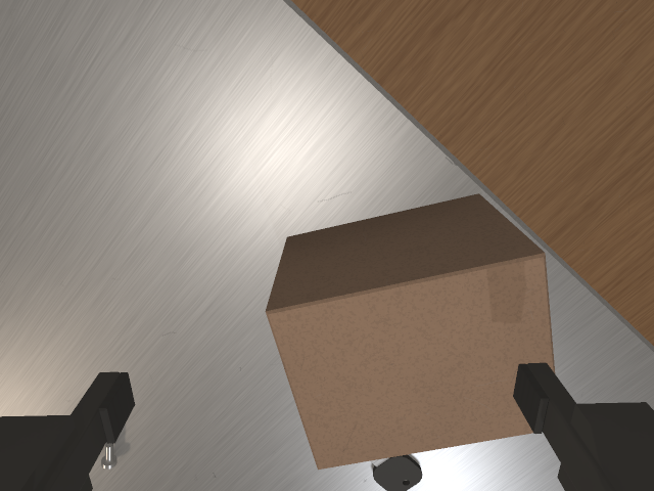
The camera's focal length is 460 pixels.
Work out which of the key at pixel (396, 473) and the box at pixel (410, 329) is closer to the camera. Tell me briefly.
Should be the box.
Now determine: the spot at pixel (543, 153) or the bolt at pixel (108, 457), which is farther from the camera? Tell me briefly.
the spot at pixel (543, 153)
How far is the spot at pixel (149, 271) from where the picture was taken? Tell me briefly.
About 20.8 centimeters.
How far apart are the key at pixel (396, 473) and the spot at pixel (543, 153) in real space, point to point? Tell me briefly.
roughly 87.8 centimeters
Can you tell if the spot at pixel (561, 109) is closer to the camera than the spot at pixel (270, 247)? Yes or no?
No
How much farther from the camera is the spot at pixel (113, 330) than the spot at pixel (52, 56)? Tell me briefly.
Approximately 4.3 centimeters.
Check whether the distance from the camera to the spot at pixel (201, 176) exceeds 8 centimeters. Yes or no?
Yes
